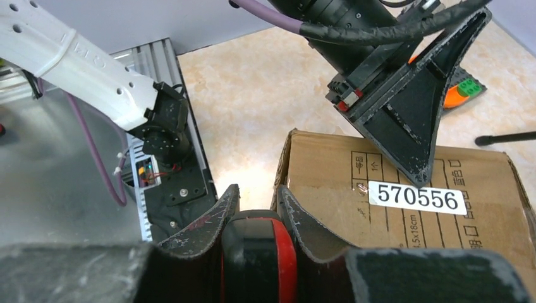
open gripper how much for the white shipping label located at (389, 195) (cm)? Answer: Around 1.7 centimeters across.
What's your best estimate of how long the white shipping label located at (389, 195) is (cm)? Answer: 7.1 centimeters, roughly.
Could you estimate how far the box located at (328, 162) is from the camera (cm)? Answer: Looks like 22.1 centimeters.
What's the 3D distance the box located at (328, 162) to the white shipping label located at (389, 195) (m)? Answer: Best guess: 0.052 meters.
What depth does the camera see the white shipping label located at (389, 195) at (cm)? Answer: Somewhere near 20.7 centimeters.
